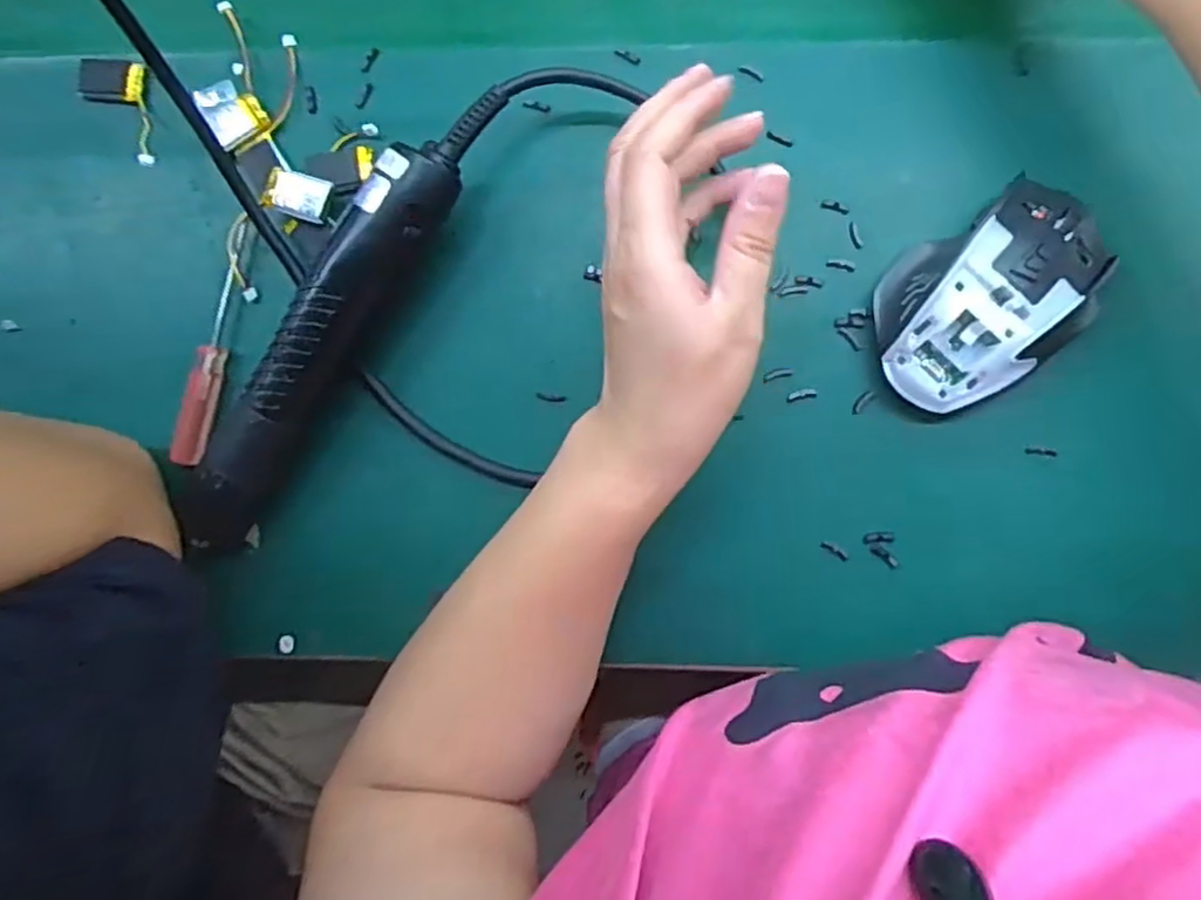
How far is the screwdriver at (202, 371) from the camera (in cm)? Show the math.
Edge pixels: (233, 269), (180, 467)
True span parallel to the image plane ≈ 9.9 cm
Span in pixels = √((233 − 180)² + (467 − 269)²) = 205 px
Focal length ≈ 780 px
Distance = focal length × true span / span in pixels = 780 × 9.9 / 205 = 37.7 cm
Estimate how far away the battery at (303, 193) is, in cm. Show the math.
Edge pixels: (266, 186), (327, 205)
True span parallel to the image plane ≈ 3.0 cm
Span in pixels = √((327 − 266)² + (205 − 186)²) = 64 px
Distance = focal length × true span / span in pixels = 780 × 3.0 / 64 = 36.6 cm
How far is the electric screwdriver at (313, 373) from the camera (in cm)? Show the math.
Edge pixels: (447, 159), (185, 543)
True span parallel to the image plane ≈ 21.2 cm
Span in pixels = √((447 − 185)² + (543 − 159)²) = 465 px
Distance = focal length × true span / span in pixels = 780 × 21.2 / 465 = 35.6 cm
